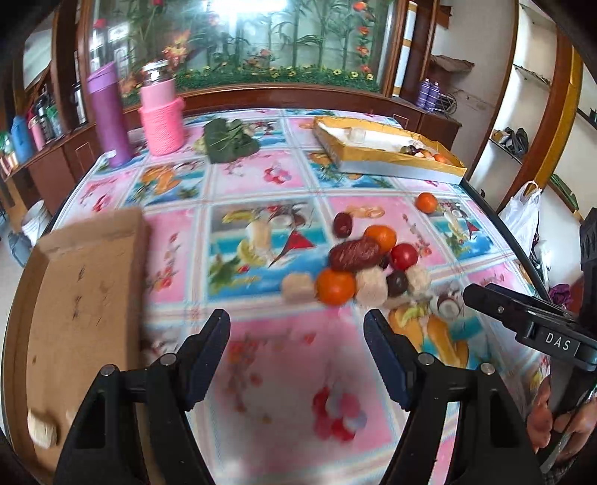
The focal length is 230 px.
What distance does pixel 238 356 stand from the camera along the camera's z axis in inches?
6.18

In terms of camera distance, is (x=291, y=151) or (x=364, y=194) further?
(x=291, y=151)

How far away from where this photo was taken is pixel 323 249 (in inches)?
9.21

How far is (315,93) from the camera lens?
1.042 m

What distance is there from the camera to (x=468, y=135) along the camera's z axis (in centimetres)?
111.5

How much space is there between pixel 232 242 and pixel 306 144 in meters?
0.275

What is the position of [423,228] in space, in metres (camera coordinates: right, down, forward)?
(0.169, -0.031, 0.274)

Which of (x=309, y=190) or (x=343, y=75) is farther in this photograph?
(x=343, y=75)

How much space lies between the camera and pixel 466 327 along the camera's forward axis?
18.1 cm

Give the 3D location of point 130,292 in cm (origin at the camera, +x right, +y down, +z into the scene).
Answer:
(-14.0, 3.5, 15.3)

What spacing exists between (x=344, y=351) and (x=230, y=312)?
9.9 cm

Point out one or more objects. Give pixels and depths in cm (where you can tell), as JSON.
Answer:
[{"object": "yellow-edged box", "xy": [388, 153], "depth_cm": 30.8}, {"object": "pink knit-covered jar", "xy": [161, 116], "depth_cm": 29.8}, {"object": "red tomato", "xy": [404, 256], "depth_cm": 20.9}, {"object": "brown cardboard tray", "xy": [82, 299]}, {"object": "purple tumbler", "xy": [108, 112]}, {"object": "lone orange", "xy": [426, 202], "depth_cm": 28.3}]

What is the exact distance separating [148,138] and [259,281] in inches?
14.31

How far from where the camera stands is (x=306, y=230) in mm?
249

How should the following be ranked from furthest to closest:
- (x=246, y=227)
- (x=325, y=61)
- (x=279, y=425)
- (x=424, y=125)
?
(x=424, y=125) > (x=325, y=61) > (x=246, y=227) > (x=279, y=425)

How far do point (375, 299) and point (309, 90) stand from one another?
4.071 feet

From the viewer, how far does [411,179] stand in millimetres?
360

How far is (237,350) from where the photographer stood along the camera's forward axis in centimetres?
16.0
